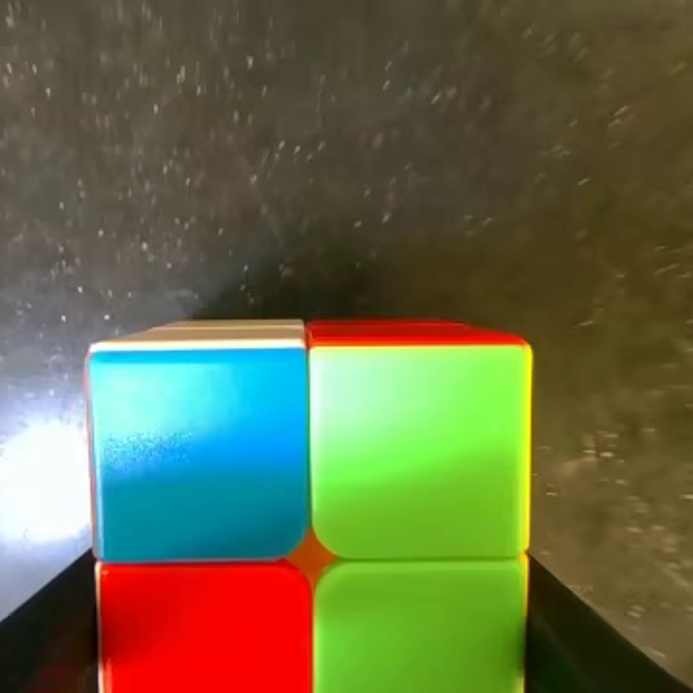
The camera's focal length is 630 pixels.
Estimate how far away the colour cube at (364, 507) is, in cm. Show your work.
Real span ≈ 4.9 cm
Endpoints: (93, 507), (526, 507)
Apparent span = 526 − 93 = 433 px
Depth = focal length × real span ÷ apparent span = 630 × 4.9 ÷ 433 = 7.1 cm
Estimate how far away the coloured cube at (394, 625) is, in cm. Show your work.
Real span ≈ 2.4 cm
Endpoints: (314, 625), (522, 625)
Apparent span = 522 − 314 = 208 px
Depth = focal length × real span ÷ apparent span = 630 × 2.4 ÷ 208 = 7.3 cm
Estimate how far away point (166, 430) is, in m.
0.071
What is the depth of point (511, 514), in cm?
7.2
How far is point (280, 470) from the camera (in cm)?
7.1
